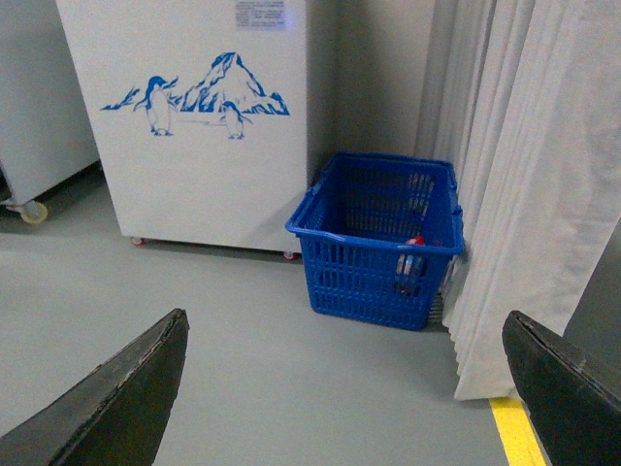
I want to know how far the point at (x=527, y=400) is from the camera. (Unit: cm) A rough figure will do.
9 cm
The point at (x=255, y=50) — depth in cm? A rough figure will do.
73 cm
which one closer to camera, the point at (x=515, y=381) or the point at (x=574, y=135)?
the point at (x=515, y=381)
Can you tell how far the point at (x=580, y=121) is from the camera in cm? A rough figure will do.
39 cm
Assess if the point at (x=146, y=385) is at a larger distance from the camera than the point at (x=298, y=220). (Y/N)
N
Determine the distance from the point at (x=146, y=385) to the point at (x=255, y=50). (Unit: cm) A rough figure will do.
76 cm
